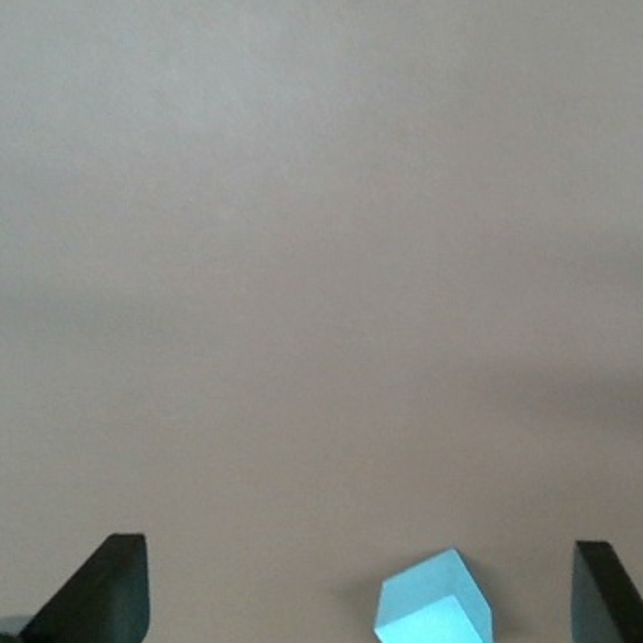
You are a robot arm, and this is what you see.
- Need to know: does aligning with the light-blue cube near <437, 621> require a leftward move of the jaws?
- no
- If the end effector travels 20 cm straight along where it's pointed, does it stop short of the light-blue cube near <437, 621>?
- yes
